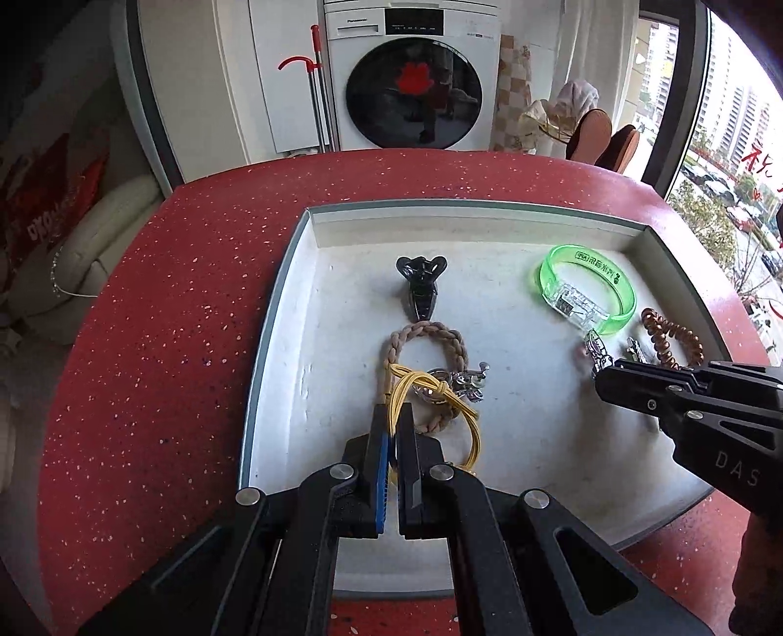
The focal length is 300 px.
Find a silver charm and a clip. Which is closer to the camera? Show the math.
Silver charm: at (469, 383), depth: about 13.8 cm
Clip: at (420, 272), depth: about 16.0 cm
Comparison: 13.8 < 16.0
Closer: silver charm
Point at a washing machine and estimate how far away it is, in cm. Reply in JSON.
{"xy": [392, 87], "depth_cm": 80.4}
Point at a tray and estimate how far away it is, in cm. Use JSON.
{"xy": [602, 458], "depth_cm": 11.9}
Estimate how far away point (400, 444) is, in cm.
9.4
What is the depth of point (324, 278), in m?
0.19
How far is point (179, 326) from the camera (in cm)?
18.0
